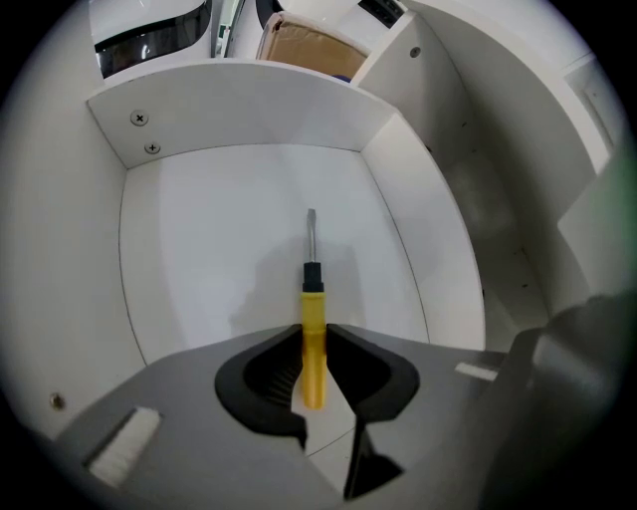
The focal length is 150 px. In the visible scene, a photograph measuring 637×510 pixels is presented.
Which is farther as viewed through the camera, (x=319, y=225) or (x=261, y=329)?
(x=319, y=225)

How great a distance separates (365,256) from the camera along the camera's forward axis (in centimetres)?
15.0

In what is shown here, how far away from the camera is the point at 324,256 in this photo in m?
0.131

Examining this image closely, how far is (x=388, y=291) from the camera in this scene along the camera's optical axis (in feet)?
0.499

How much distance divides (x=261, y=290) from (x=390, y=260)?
142mm

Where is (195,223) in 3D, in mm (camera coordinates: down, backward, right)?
(-21, -95, -90)

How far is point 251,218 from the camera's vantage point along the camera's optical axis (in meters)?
0.113

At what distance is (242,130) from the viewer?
108 millimetres

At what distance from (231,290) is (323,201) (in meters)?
0.114

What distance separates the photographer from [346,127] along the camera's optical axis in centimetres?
14.3

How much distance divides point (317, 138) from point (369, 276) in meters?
0.165

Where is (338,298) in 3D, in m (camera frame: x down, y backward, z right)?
(0.041, -0.127, 0.021)

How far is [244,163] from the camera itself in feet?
0.393

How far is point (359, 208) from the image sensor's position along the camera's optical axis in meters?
0.163

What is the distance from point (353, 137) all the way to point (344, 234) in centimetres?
13.4

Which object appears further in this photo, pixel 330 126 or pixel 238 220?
pixel 330 126

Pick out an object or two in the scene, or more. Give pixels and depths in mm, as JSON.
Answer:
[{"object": "screwdriver", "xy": [312, 329], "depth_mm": 100}, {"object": "open drawer", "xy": [210, 248], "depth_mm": 96}]

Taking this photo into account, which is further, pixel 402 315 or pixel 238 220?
pixel 402 315
